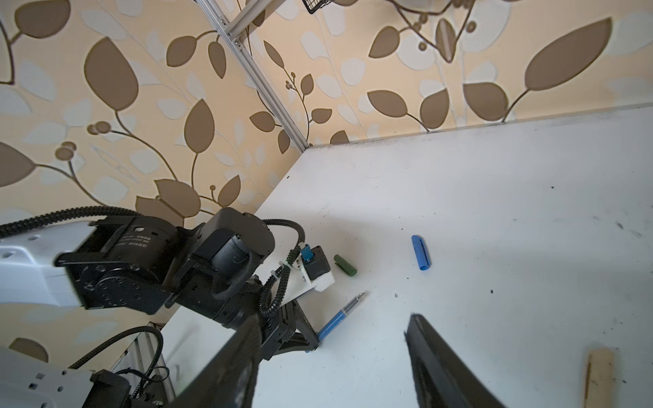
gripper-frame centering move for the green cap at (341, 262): Right 0.02 m / down 0.21 m
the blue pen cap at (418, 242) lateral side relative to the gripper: Right
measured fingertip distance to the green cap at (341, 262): 0.34 m
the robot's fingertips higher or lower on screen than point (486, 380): Higher
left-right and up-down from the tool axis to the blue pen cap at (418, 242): Right 0.14 m / down 0.14 m
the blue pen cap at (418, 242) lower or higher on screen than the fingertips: Higher
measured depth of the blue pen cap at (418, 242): 0.37 m
